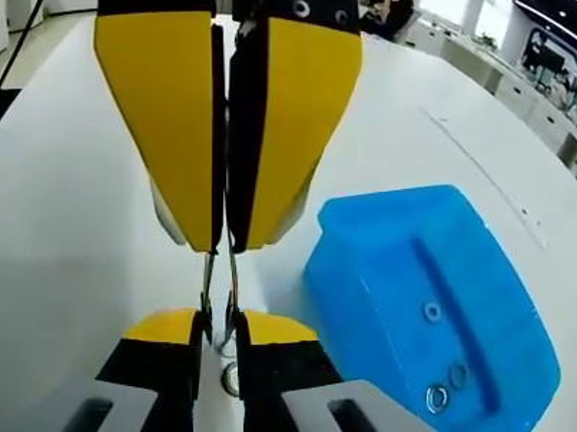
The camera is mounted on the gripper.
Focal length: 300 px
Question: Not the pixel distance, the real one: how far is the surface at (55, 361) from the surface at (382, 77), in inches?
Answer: 23.3 inches

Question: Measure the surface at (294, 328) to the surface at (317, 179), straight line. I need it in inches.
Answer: 6.7 inches

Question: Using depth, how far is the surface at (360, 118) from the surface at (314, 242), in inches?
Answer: 8.4 inches

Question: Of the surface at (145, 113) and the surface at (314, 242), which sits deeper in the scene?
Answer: The surface at (314, 242)

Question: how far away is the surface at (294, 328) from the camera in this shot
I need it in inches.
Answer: 3.8 inches

